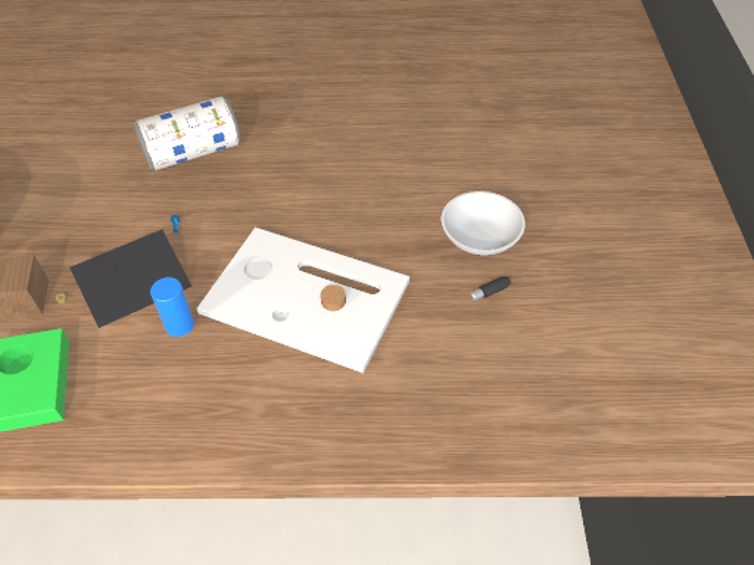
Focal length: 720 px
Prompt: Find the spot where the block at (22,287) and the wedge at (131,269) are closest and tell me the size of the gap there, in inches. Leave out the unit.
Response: 1.3

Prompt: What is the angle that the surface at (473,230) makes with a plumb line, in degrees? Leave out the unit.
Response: 90

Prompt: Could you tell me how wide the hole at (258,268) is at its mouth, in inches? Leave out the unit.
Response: 1.3

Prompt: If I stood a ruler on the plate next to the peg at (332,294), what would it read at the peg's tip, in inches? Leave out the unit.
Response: 0.5

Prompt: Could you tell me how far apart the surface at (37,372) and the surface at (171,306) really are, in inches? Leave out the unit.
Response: 5.8

